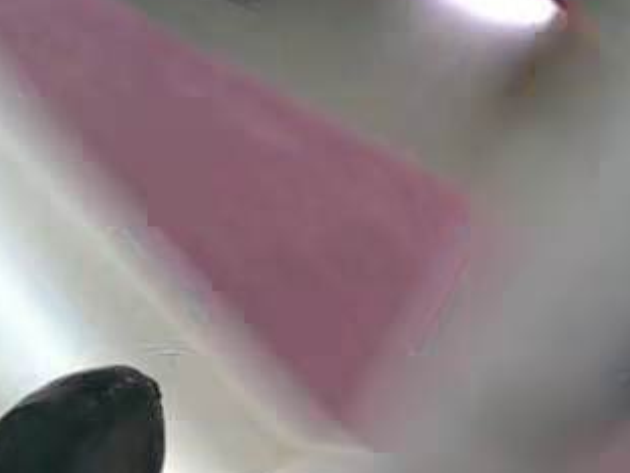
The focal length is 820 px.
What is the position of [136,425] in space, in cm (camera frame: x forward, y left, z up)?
(8.9, 2.0, -2.1)

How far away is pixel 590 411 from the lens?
9.8 cm

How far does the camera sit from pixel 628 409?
96 mm

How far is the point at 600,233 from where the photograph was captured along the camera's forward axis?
9.4 cm

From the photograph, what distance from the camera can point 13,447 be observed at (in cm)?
7.2

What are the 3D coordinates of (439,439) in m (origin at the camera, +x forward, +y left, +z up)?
(0.105, -0.017, -0.027)

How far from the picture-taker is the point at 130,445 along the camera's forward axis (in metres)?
0.086

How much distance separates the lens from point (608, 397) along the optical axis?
0.097 m

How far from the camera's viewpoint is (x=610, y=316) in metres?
0.094

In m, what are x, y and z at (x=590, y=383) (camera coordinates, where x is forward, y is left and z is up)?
(0.097, -0.034, -0.018)

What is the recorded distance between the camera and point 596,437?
0.099 m

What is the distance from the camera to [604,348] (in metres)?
0.095
